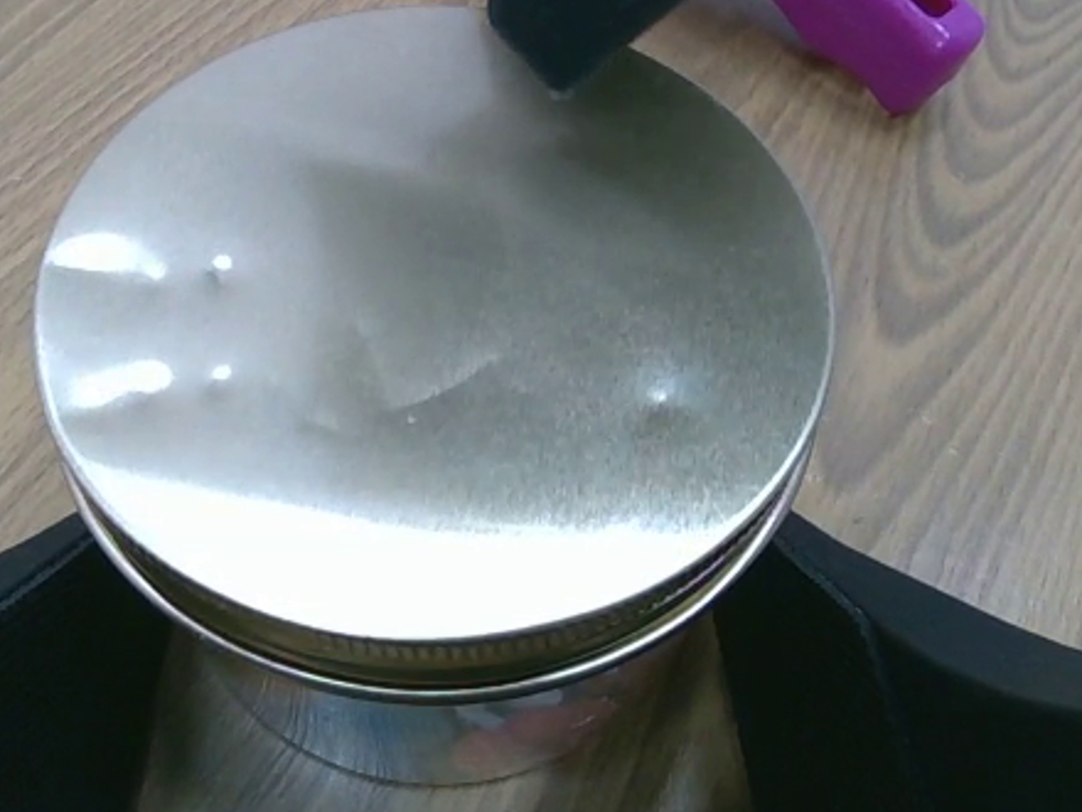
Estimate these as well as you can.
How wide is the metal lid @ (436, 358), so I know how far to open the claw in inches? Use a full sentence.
The real-world width of the metal lid @ (436, 358) is close to 3.0 inches.

